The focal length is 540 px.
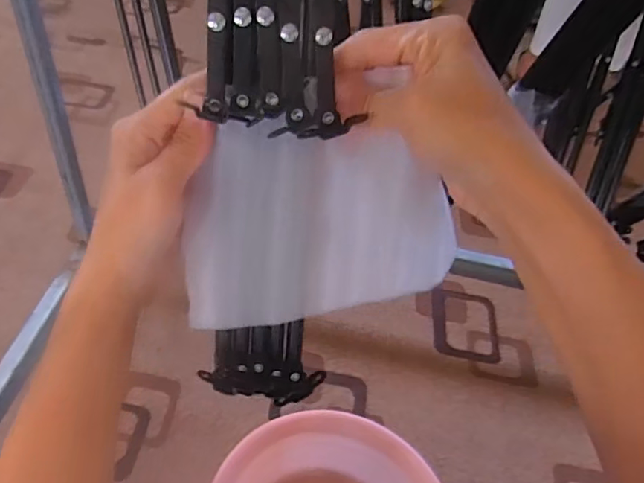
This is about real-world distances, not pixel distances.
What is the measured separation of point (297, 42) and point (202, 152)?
6.8 centimetres

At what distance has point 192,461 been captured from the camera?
91.1cm

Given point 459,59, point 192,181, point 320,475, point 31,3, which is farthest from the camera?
point 320,475

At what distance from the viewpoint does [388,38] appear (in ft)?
0.876

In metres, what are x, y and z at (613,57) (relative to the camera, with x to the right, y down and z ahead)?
(0.339, -0.214, 0.702)

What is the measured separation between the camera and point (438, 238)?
31.8cm

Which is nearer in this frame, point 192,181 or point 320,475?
point 192,181

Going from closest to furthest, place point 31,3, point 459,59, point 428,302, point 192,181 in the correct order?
point 459,59, point 192,181, point 31,3, point 428,302

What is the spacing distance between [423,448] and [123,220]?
34.72 inches

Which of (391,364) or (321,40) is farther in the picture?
(391,364)

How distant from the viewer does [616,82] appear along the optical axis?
0.712m

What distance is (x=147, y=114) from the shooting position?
0.267m

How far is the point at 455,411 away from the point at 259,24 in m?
0.963

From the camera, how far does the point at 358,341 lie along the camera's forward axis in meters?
1.154

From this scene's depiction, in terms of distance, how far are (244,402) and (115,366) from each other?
79.6 centimetres

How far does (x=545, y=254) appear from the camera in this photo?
0.248 m

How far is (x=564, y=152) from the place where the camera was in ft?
2.413

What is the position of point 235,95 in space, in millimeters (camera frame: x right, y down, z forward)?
(-43, -69, 264)

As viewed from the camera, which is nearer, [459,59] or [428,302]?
[459,59]

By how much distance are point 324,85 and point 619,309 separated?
165mm

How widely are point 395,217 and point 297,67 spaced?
0.306 feet

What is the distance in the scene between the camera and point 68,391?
0.258m

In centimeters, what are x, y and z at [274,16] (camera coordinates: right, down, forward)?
(-2.4, -10.3, 25.9)
